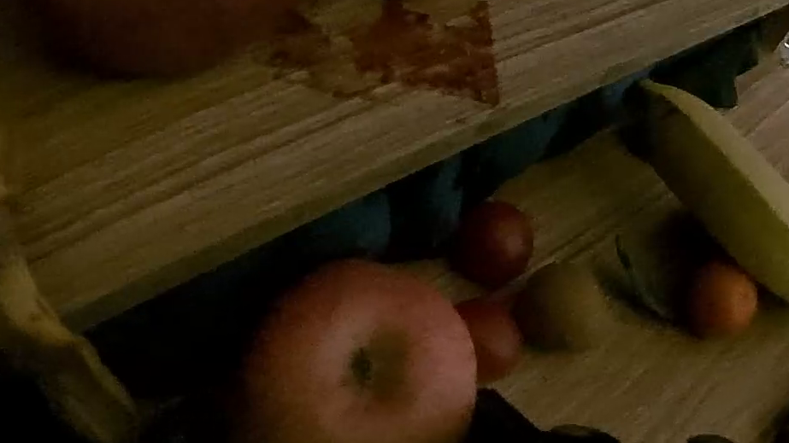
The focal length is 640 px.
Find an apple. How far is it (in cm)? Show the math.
Position in the image: (358, 374)
Edge pixels: (243, 370), (467, 428)
Size in pixels = sqrt((467 - 243)^2 + (428 - 370)^2) = 231 px
Real size: about 5.0 cm
Depth = focal length * real size / size in pixels = 640 * 5.0 / 231 = 13.9 cm
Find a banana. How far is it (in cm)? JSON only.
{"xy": [704, 158], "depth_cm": 17.5}
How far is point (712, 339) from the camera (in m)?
0.20
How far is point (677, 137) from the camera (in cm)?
18.0
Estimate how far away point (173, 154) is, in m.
0.13
